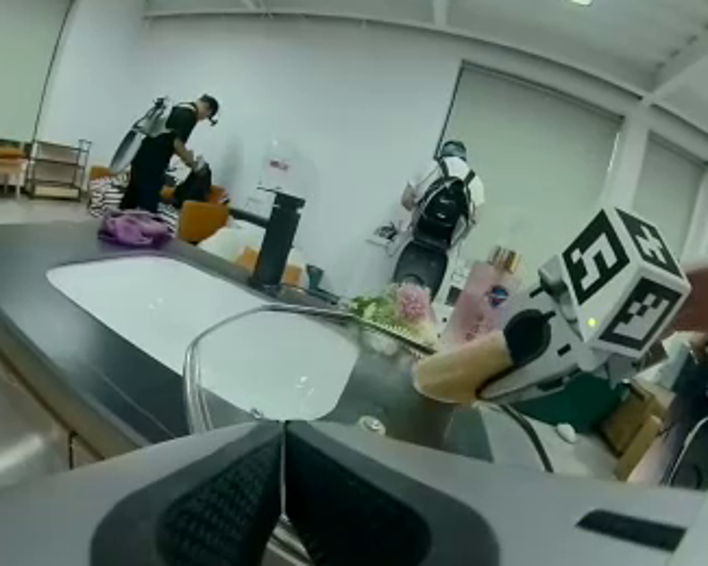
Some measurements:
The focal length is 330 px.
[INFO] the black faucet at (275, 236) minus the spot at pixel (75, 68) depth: -2.04m
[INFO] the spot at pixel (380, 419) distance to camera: 0.34m
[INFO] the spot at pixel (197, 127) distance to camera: 3.26m
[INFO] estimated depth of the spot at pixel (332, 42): 2.84m
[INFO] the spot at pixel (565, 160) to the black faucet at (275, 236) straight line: 3.24m
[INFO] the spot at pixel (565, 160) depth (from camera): 2.81m
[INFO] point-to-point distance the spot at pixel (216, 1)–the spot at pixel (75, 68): 1.99m
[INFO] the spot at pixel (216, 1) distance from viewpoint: 2.82m
